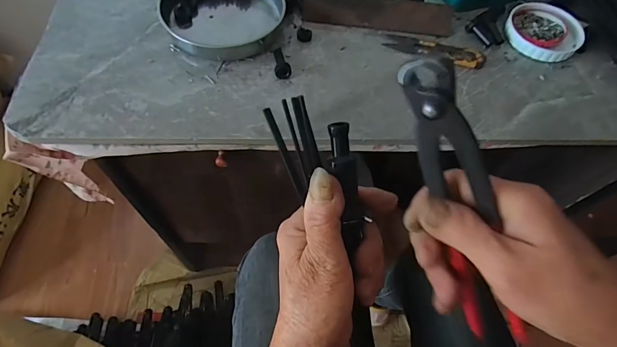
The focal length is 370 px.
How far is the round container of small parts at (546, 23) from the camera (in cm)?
45.9
